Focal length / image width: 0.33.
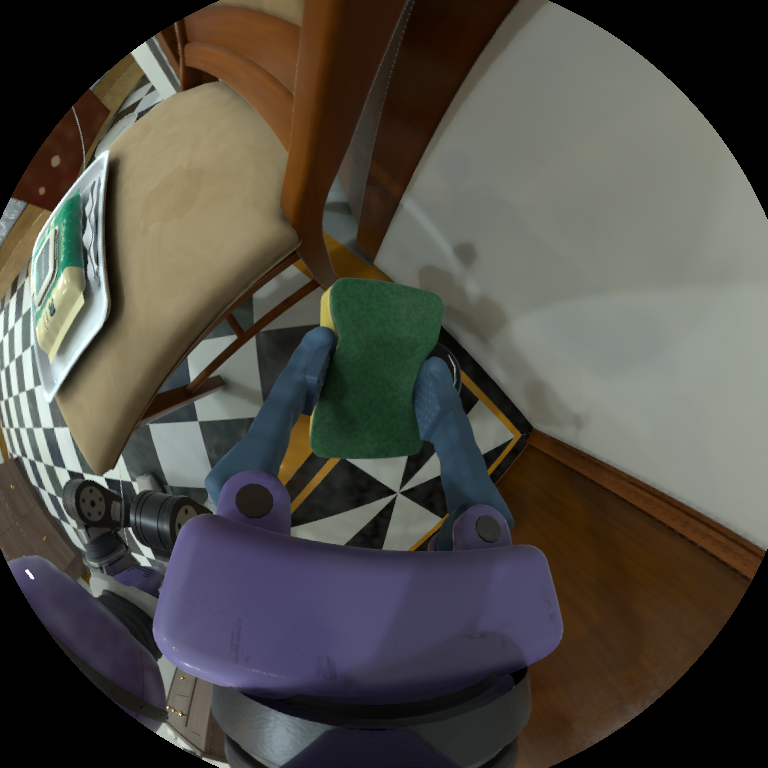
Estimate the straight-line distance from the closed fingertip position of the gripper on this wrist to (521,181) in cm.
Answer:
20.5

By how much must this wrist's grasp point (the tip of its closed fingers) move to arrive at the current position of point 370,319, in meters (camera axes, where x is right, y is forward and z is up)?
(-0.002, -0.013, 0.023)

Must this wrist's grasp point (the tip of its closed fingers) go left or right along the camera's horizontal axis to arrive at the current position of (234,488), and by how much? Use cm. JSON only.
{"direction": "left", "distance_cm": 3.1}

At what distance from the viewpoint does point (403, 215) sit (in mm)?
318

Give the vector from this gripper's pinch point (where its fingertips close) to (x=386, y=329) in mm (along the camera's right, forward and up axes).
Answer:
(6, -9, 18)

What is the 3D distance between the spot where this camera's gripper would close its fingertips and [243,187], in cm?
19.8

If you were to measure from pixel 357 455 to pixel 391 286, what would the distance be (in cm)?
9.1

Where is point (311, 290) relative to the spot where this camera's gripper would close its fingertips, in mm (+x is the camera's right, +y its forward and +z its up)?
(-125, 281, 158)

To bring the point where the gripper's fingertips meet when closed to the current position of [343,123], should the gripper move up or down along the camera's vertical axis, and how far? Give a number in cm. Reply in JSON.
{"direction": "up", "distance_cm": 13.3}

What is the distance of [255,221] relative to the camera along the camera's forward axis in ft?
0.510

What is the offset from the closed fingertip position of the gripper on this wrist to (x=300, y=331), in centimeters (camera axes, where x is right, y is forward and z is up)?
(-20.2, 45.4, 12.0)

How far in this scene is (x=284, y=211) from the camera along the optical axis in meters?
0.160

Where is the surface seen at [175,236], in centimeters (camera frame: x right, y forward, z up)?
(-18.5, 14.1, 13.1)

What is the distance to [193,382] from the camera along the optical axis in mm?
399

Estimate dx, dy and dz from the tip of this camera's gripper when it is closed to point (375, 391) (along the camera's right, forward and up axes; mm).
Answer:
(0, -6, -13)

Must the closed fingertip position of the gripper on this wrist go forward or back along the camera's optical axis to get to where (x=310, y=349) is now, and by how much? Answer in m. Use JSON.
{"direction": "back", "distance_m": 0.026}

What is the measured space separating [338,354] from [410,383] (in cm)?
4.0

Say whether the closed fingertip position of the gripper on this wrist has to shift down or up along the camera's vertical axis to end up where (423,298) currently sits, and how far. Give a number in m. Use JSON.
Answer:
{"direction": "up", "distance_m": 0.037}

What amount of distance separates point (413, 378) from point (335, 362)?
4.1cm

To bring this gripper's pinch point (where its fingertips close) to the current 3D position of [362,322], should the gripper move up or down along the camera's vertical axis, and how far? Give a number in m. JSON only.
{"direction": "up", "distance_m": 0.021}
